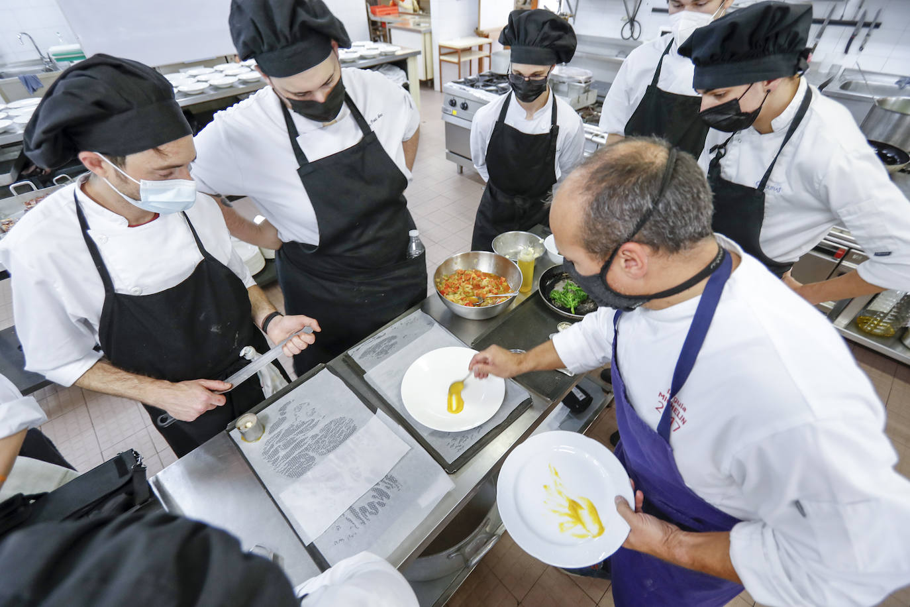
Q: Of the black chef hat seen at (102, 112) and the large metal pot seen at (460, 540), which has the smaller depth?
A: the black chef hat
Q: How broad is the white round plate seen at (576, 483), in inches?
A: 10.4in
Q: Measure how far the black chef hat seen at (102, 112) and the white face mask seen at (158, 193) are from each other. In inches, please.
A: 6.0in
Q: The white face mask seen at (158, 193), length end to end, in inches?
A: 7.3in
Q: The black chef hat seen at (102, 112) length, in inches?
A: 10.4in
